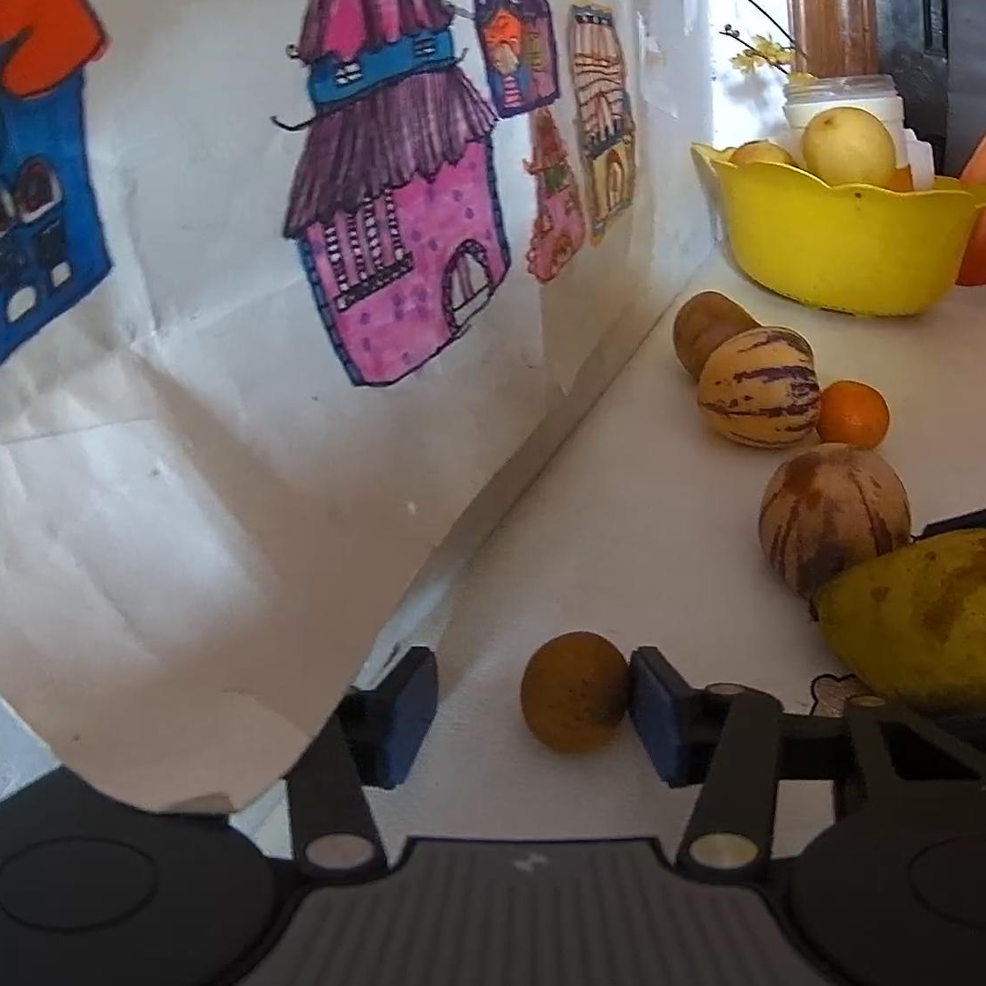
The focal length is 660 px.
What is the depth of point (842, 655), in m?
0.154
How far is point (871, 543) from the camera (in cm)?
16.5
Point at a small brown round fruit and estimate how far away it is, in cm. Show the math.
Pixel: (574, 691)
Edge pixels: (574, 632), (574, 754)
Span in pixels = 754 - 632 = 122 px
Actual span ≈ 2.9 cm
Distance from the camera = focal length × actual span / span in pixels = 660 × 2.9 / 122 = 15.7 cm
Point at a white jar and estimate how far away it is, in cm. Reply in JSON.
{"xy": [843, 92], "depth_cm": 30.8}
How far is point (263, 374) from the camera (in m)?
0.117
